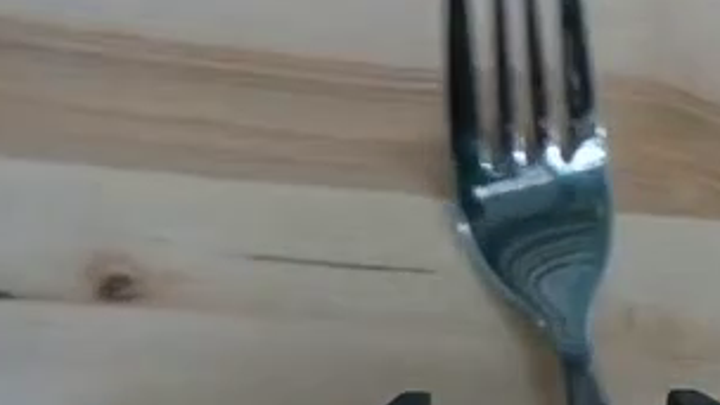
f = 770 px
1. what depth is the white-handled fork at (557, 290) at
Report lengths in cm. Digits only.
11.0
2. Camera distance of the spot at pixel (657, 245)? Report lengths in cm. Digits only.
11.3
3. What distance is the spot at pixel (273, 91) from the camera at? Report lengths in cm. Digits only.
12.0
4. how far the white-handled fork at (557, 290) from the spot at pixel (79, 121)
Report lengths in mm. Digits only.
73
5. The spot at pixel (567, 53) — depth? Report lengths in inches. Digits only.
4.7
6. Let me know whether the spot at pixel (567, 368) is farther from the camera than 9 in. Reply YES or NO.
NO
